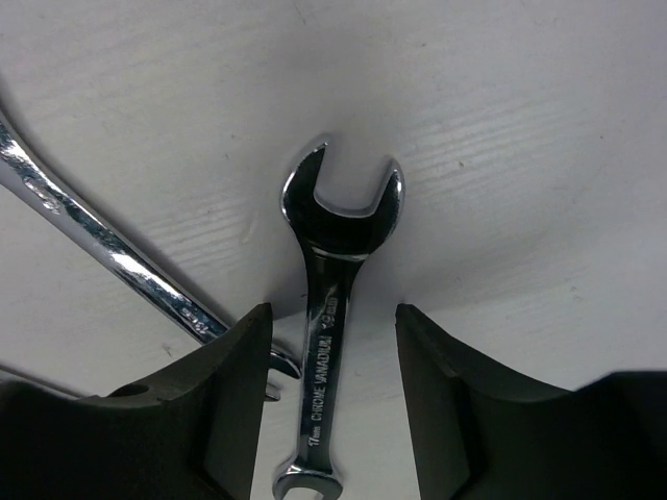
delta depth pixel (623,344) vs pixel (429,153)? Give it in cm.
4.0

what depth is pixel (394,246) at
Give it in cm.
13.8

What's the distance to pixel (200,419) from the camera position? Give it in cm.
6.9

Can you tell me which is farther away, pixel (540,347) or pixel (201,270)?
pixel (540,347)

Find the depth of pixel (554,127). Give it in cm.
12.2

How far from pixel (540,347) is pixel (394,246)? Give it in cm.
7.8

